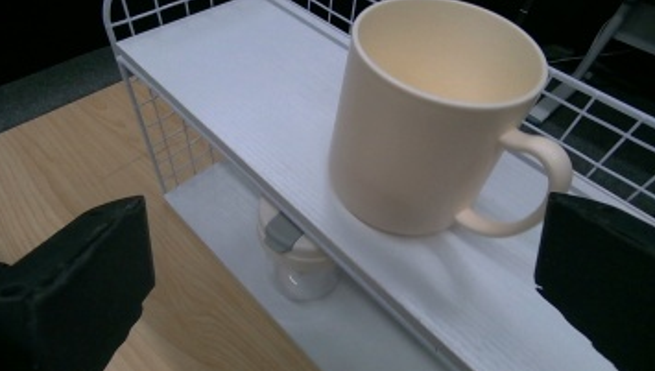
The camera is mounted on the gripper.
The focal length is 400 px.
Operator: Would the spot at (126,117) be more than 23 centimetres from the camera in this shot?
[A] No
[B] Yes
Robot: B
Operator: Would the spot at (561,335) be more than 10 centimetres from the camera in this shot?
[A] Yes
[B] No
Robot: A
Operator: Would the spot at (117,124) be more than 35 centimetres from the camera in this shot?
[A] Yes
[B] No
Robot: A
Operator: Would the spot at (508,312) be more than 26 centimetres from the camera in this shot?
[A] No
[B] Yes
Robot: A
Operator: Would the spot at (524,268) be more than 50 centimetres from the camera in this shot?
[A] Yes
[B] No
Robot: B
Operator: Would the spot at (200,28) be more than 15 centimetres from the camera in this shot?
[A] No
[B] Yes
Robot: B
